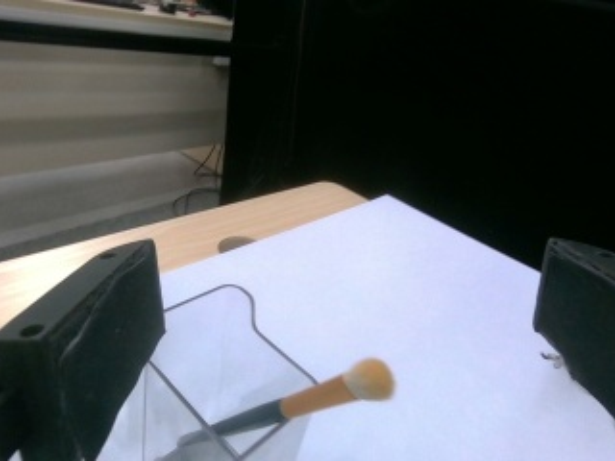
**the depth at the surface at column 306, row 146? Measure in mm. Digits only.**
1531

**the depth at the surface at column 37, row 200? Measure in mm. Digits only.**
1528

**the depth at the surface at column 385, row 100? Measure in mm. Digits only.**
1290

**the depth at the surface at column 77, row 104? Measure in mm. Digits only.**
1329

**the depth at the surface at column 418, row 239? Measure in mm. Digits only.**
496

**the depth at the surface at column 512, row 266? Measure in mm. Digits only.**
485

